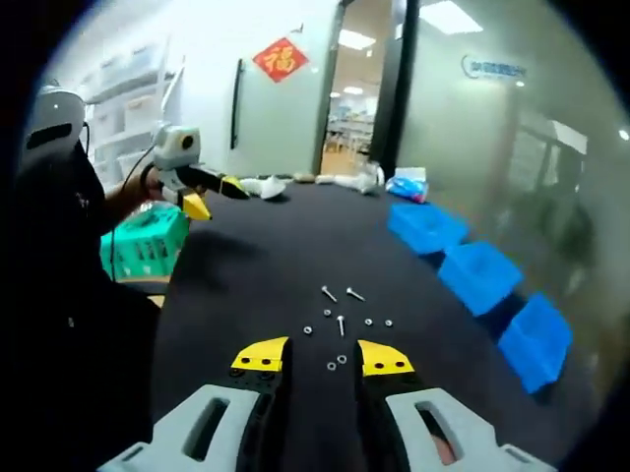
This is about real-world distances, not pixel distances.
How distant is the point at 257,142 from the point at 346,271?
1.586 metres

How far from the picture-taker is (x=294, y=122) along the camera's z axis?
147.1cm

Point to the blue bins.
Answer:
(479,274)

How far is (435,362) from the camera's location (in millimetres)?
183

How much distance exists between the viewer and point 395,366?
7.6 centimetres

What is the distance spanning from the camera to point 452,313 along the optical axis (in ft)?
0.817

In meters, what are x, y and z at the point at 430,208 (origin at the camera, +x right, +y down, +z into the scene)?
(0.261, -0.083, 0.464)

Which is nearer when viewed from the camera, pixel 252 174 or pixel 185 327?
pixel 185 327

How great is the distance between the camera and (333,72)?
127.7 centimetres

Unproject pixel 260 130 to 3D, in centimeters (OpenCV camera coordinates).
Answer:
(-51.9, -90.7, 144.9)

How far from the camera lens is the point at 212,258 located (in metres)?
0.285

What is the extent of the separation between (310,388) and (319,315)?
3.57 inches

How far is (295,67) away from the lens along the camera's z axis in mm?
1194

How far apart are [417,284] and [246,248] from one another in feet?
0.907

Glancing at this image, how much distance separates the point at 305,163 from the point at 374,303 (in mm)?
1642

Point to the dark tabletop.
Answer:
[246, 265]

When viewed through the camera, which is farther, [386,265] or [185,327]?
[386,265]

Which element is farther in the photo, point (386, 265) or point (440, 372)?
point (386, 265)

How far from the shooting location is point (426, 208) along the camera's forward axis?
460 millimetres
